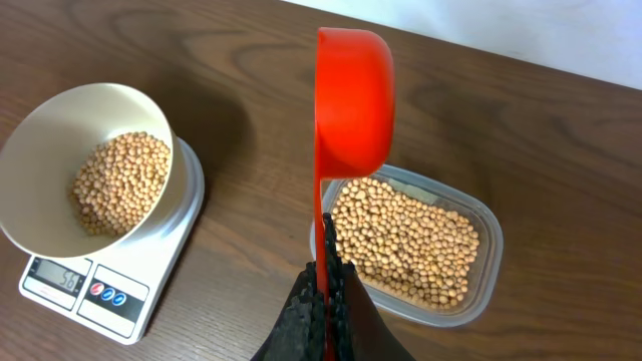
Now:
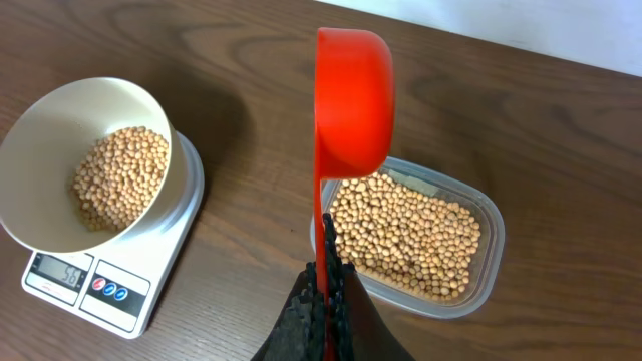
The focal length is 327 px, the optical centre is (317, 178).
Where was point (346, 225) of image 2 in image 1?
[346, 232]
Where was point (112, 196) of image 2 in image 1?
[112, 200]
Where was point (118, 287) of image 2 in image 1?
[117, 292]
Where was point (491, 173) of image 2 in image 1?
[489, 182]
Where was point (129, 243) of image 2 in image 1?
[130, 248]
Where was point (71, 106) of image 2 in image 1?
[73, 111]
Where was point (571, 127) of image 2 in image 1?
[568, 138]
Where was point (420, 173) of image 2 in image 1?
[420, 182]
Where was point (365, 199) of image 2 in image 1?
[365, 206]
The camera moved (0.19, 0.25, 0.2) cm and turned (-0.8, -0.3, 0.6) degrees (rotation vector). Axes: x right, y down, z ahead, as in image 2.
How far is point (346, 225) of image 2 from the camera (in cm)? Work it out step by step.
Match in image 1: (346, 232)
Lens distortion: small
Corrected for the turn = (346, 232) rotated by (0.8, 0.3, -0.6) degrees = (348, 227)
Disparity in x = 348 - 346 = 2 px, too small to triangulate
Depth ~ 30.2 cm
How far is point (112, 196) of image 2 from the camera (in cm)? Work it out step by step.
Match in image 1: (112, 200)
Lens distortion: small
Corrected for the turn = (112, 200) rotated by (0.8, 0.3, -0.6) degrees = (115, 197)
Disparity in x = 115 - 112 = 3 px, too small to triangulate
Depth ~ 33.7 cm
